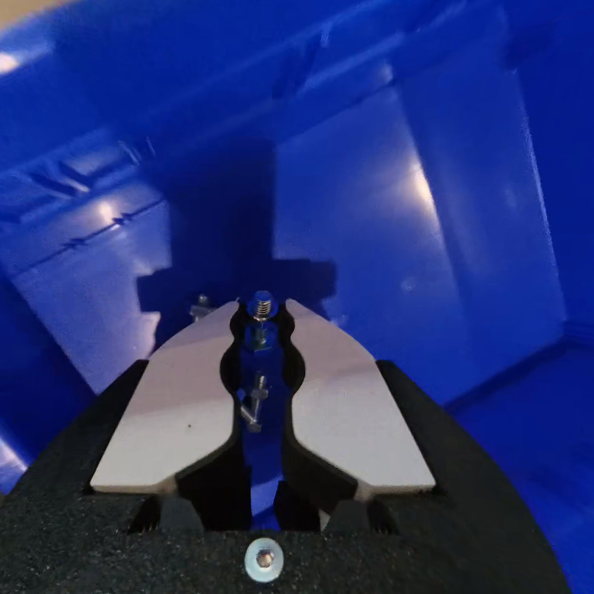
Is the point at (54,130) or the point at (98,335) the nearer one?
Answer: the point at (54,130)
Is the point at (385,72) or the point at (352,453) the nearer one?
Answer: the point at (352,453)
Is the point at (344,344) or the point at (437,121) the nearer one?
Answer: the point at (344,344)
The point at (467,486): more than 3 cm from the lens or not?
Answer: yes
How far is the point at (344,344) from the point at (98,335)? Round it.
Answer: 12 cm
What is the distance between the point at (385,72) and the point at (437,121), measured point to point? Round it.
Answer: 5 cm
